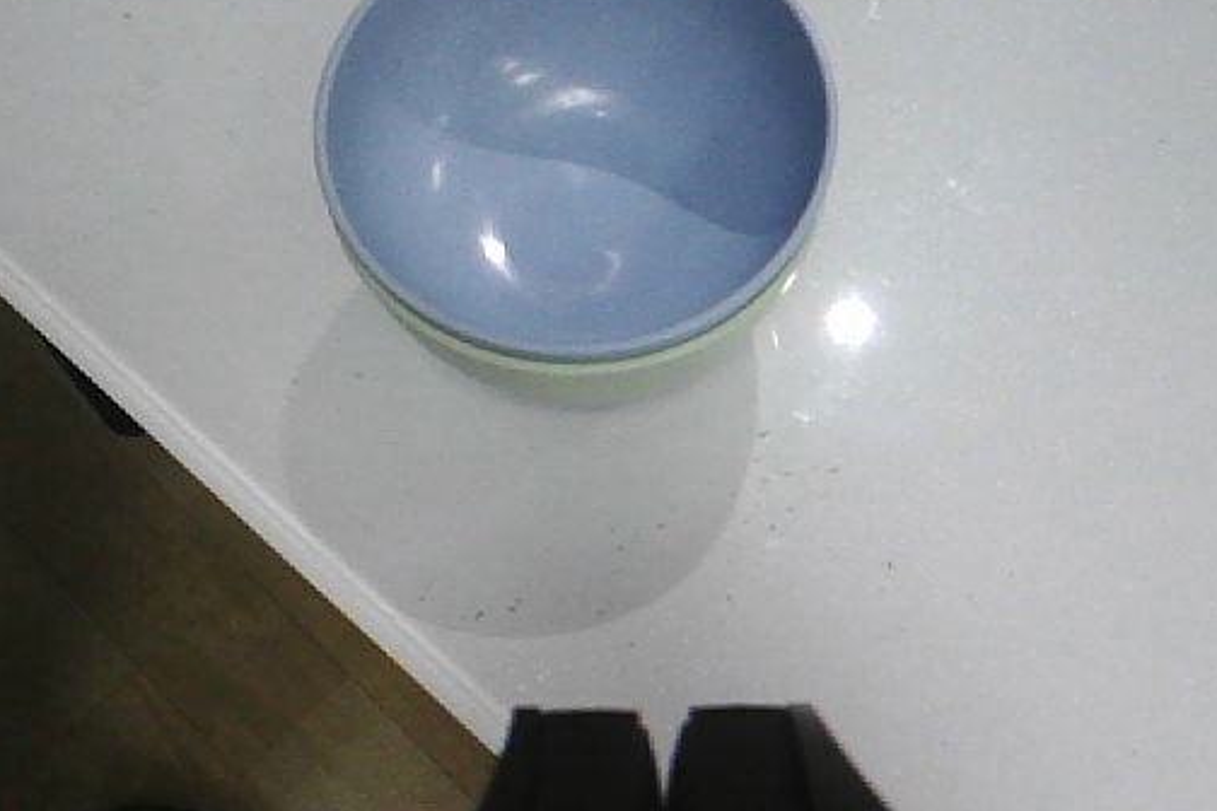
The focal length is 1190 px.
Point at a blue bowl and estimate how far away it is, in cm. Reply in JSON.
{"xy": [578, 117], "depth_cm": 36.7}
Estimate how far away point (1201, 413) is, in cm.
35.8
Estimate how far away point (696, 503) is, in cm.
34.4
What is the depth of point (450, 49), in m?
0.342
